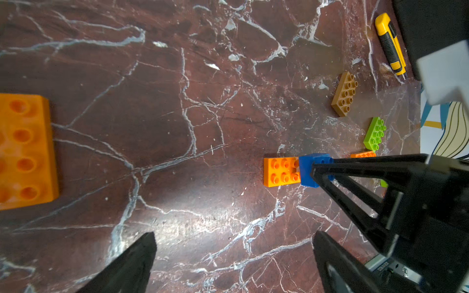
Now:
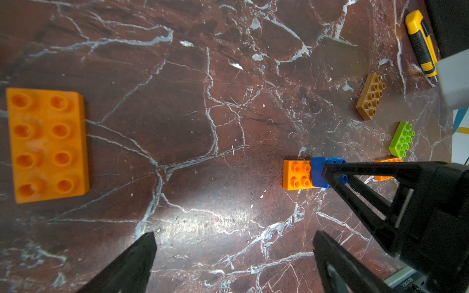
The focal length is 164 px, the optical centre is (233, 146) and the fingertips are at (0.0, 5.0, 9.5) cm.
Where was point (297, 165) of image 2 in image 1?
[276, 162]
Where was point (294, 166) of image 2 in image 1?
[274, 163]
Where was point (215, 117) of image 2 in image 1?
[193, 117]
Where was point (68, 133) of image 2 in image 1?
[31, 138]
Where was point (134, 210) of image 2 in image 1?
[110, 214]
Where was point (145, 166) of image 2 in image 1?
[120, 169]
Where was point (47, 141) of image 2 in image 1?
[8, 147]
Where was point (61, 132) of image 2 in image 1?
[23, 138]
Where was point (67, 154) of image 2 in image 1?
[31, 160]
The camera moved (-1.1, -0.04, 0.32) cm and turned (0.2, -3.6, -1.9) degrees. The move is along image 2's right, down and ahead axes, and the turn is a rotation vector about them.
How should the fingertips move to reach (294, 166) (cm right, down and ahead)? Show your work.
Match in image 1: (274, 163)
Lens distortion: small
Without the rotation = (274, 163) rotated by (-0.2, 3.6, 1.9) degrees = (285, 165)
Shift in x = 285 - 294 = -9 px, too small to triangulate
Depth ≈ 18.5 cm
Right of the camera ≈ 6.9 cm
Down from the camera ≈ 2.1 cm
From the fingertips = (right, down, depth) - fingertips = (6.9, 2.1, 18.5) - (0.0, 5.0, 9.5) = (6.9, -2.9, 9.0) cm
If I closed now, would that point be between the fingertips? no
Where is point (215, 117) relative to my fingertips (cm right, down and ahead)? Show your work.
Match in image 1: (193, 117)
Lens distortion: small, but non-square pixels can throw off triangulation
Depth ≈ 15.7 cm
Right of the camera ≈ -1.7 cm
Down from the camera ≈ -2.6 cm
From the fingertips = (right, down, depth) - fingertips = (-1.7, -2.6, 15.7) - (0.0, 5.0, 9.5) = (-1.7, -7.6, 6.2) cm
If I closed now, would that point be between the fingertips? no
